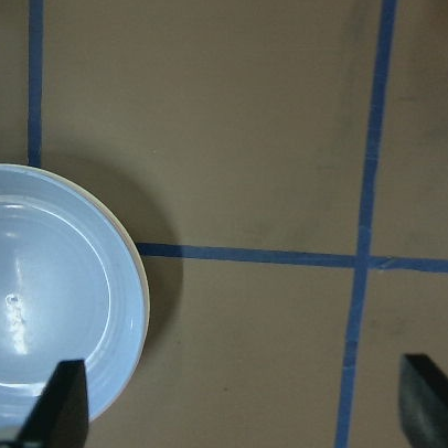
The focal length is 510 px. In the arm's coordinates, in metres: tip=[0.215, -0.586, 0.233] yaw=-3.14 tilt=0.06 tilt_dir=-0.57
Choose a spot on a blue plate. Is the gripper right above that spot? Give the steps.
Blue plate: pixel (2, 274)
Spot straight below the gripper: (233, 234)
Gap right in the picture ≈ -0.181 m
Gap up in the picture ≈ -0.029 m
Picture right, in the arm's axes = (cos(yaw), sin(yaw)) = (cos(-3.14), sin(-3.14)) = (-1.000, -0.002)
Picture up, in the arm's axes = (-sin(yaw), cos(yaw)) = (0.002, -1.000)
Move = gap right × picture right + gap up × picture up = -0.181 × (-1.000, -0.002) + (-0.029) × (0.002, -1.000) = (0.181, 0.029) m
Target = tip + move = (0.215, -0.586) + (0.181, 0.029) = (0.396, -0.557) m
Length of the move = √(0.181² + 0.029²) = 0.183 m
Lined up (within 0.02 m)? 0.183 ≥ 0.02, so no
